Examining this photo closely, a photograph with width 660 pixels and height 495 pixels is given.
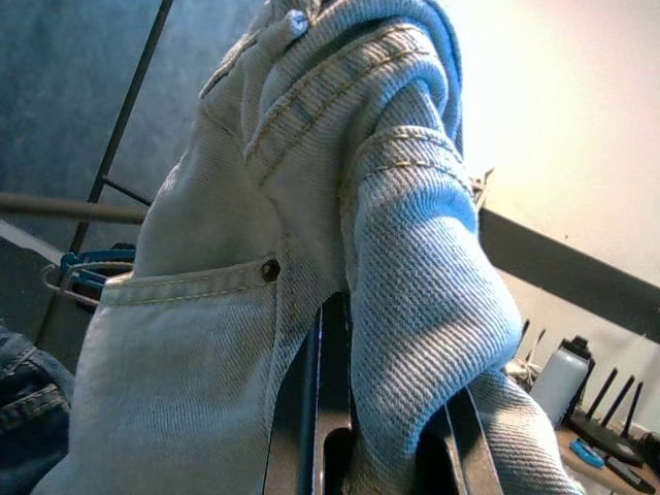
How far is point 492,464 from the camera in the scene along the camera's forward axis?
0.06m

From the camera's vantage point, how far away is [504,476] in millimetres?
74

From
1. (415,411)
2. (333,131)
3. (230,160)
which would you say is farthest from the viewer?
(230,160)

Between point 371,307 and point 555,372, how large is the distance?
3.197 ft

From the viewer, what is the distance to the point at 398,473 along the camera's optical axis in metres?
0.06

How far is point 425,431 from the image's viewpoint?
0.06m

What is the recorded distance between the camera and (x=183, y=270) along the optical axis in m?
0.14

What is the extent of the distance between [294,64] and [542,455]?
0.09m

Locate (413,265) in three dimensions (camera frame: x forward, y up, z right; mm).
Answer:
(69, -4, 13)

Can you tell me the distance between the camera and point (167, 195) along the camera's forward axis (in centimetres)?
14.1

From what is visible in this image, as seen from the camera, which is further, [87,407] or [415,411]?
[87,407]

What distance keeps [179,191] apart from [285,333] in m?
0.06

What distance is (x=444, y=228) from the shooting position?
0.238 ft

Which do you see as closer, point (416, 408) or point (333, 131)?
point (416, 408)

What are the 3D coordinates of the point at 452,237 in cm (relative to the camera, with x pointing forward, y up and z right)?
(7.2, 0.1, 2.0)

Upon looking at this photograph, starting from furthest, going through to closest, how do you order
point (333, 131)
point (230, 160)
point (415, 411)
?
1. point (230, 160)
2. point (333, 131)
3. point (415, 411)

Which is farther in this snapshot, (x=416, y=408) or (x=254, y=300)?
(x=254, y=300)

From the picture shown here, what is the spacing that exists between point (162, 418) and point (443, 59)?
0.401 ft

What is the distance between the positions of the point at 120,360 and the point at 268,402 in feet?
0.19

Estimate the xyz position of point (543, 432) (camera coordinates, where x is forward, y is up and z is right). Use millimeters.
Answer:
(81, -37, 41)

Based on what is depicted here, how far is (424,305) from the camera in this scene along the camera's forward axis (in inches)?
2.64

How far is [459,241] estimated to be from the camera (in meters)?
0.07
